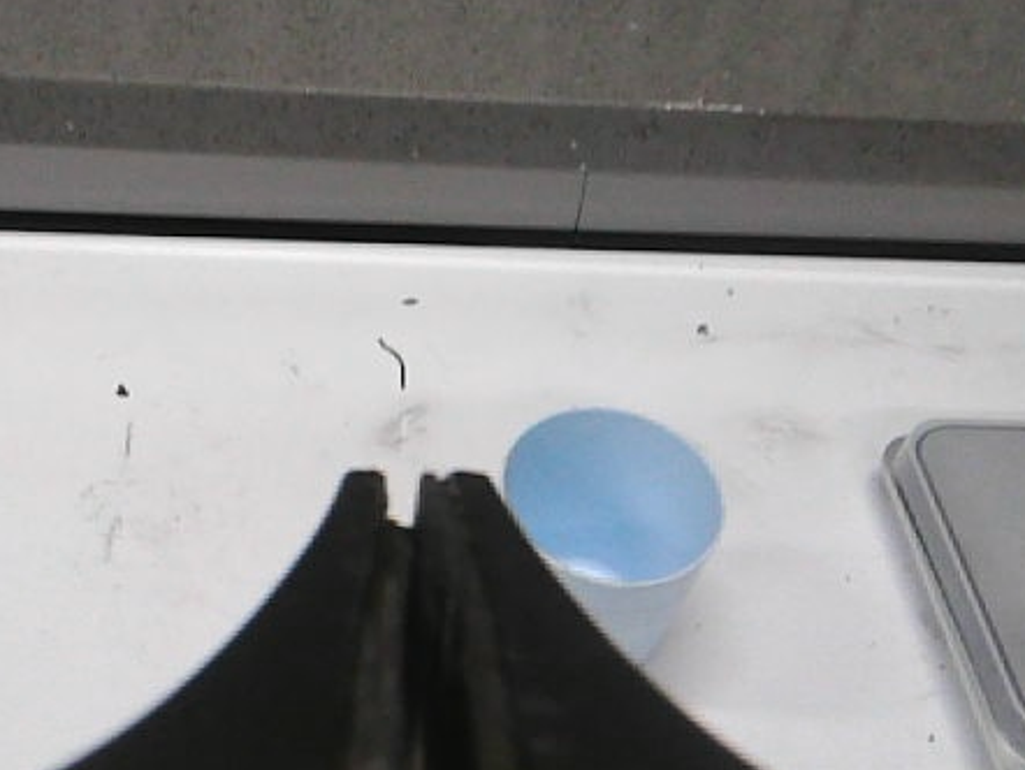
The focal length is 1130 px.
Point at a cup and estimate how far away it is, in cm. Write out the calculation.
Position in the image: (615, 499)
Endpoints: (534, 426), (691, 584)
Size in pixels = sqrt((691 - 534)^2 + (584 - 426)^2) = 223 px
Actual size: about 7.9 cm
Distance = focal length * actual size / size in pixels = 1130 * 7.9 / 223 = 40.0 cm
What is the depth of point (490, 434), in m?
0.510
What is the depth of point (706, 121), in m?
0.555
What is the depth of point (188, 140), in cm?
56.3
